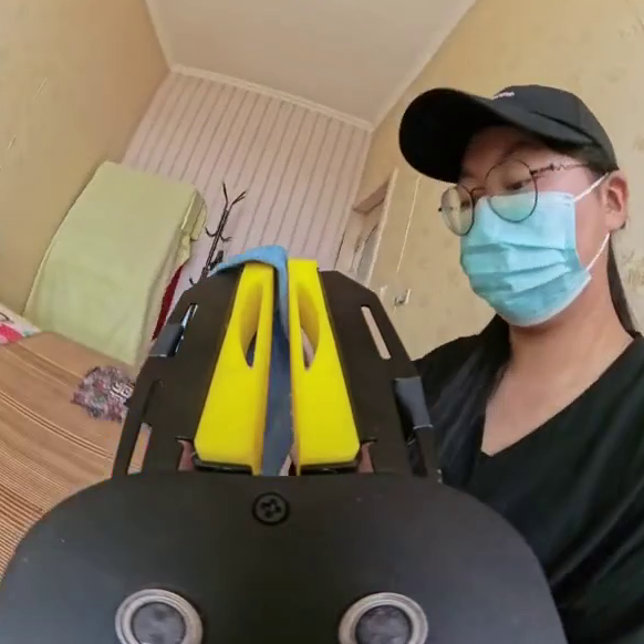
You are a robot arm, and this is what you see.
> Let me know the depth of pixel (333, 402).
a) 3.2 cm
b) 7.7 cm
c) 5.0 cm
b)
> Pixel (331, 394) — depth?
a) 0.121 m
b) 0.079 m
b)
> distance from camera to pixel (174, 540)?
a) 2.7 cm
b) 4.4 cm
b)
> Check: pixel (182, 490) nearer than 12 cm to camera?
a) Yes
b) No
a)
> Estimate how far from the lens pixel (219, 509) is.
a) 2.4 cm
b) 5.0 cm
b)
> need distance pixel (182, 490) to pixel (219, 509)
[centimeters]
0.8 cm
